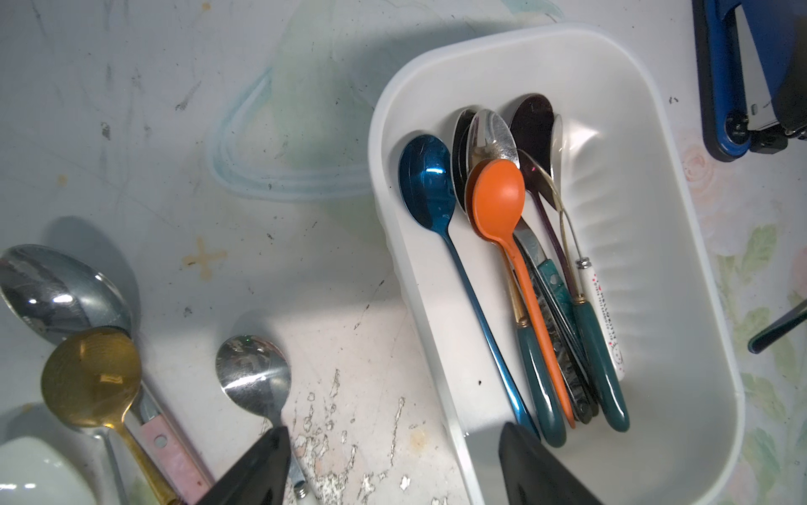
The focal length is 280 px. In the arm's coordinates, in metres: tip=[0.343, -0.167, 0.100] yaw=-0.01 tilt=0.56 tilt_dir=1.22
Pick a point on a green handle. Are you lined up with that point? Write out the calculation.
Green handle: pixel (603, 376)
Spot straight below the gripper: (367, 358)
Gap right in the picture ≈ 0.150 m
Gap up in the picture ≈ -0.011 m
Picture right, in the arm's axes = (cos(yaw), sin(yaw)) = (cos(-0.01), sin(-0.01)) = (1.000, -0.010)
Picture up, in the arm's axes = (-sin(yaw), cos(yaw)) = (0.010, 1.000)
Move = gap right · picture right + gap up · picture up = 0.150 · (1.000, -0.010) + (-0.011) · (0.010, 1.000) = (0.150, -0.012) m
Goal = tip + move = (0.343, -0.167) + (0.150, -0.012) = (0.493, -0.179) m
Distance to move = √(0.150² + (-0.012)²) = 0.150 m
Lined up (within 0.02 m)? 0.150 ≥ 0.02, so no
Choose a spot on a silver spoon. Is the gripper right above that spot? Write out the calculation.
Silver spoon: pixel (253, 372)
Spot straight below the gripper: (367, 358)
Gap right in the picture ≈ -0.063 m
Gap up in the picture ≈ 0.001 m
Picture right, in the arm's axes = (cos(yaw), sin(yaw)) = (cos(-0.01), sin(-0.01)) = (1.000, -0.010)
Picture up, in the arm's axes = (-sin(yaw), cos(yaw)) = (0.010, 1.000)
Move = gap right · picture right + gap up · picture up = -0.063 · (1.000, -0.010) + 0.001 · (0.010, 1.000) = (-0.063, 0.002) m
Goal = tip + move = (0.343, -0.167) + (-0.063, 0.002) = (0.280, -0.165) m
Distance to move = √((-0.063)² + 0.002²) = 0.063 m
Lined up (within 0.02 m)? 0.063 ≥ 0.02, so no
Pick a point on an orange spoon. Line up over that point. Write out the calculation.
Orange spoon: pixel (494, 205)
Spot straight below the gripper: (367, 358)
Gap right in the picture ≈ 0.075 m
Gap up in the picture ≈ 0.090 m
Picture right, in the arm's axes = (cos(yaw), sin(yaw)) = (cos(-0.01), sin(-0.01)) = (1.000, -0.010)
Picture up, in the arm's axes = (-sin(yaw), cos(yaw)) = (0.010, 1.000)
Move = gap right · picture right + gap up · picture up = 0.075 · (1.000, -0.010) + 0.090 · (0.010, 1.000) = (0.076, 0.089) m
Goal = tip + move = (0.343, -0.167) + (0.076, 0.089) = (0.419, -0.078) m
Distance to move = √(0.076² + 0.089²) = 0.117 m
Lined up already (within 0.02 m)? 0.117 ≥ 0.02, so no
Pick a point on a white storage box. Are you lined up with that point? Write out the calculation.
White storage box: pixel (668, 461)
Spot straight below the gripper: (367, 358)
Gap right in the picture ≈ 0.174 m
Gap up in the picture ≈ -0.053 m
Picture right, in the arm's axes = (cos(yaw), sin(yaw)) = (cos(-0.01), sin(-0.01)) = (1.000, -0.010)
Picture up, in the arm's axes = (-sin(yaw), cos(yaw)) = (0.010, 1.000)
Move = gap right · picture right + gap up · picture up = 0.174 · (1.000, -0.010) + (-0.053) · (0.010, 1.000) = (0.173, -0.055) m
Goal = tip + move = (0.343, -0.167) + (0.173, -0.055) = (0.516, -0.222) m
Distance to move = √(0.173² + (-0.055)²) = 0.182 m
Lined up (within 0.02 m)? 0.182 ≥ 0.02, so no
